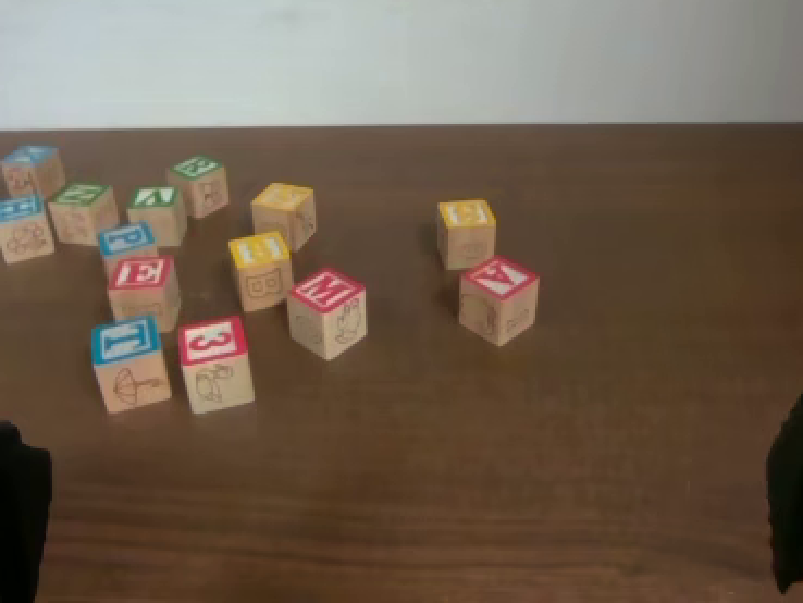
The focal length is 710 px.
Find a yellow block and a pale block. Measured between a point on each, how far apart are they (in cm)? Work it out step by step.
Yellow block: pixel (260, 251), depth ≈ 39.9 cm
Pale block: pixel (497, 284), depth ≈ 36.6 cm
Difference in the image plane ≈ 12.9 cm
Depth difference = 39.9 - 36.6 = 3.3 cm
Distance = √(difference in the image plane² + depth difference²) = √(12.9² + 3.3²) = 13.3 cm
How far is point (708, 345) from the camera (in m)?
0.367
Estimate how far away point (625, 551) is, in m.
0.266
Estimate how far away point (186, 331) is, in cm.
34.0
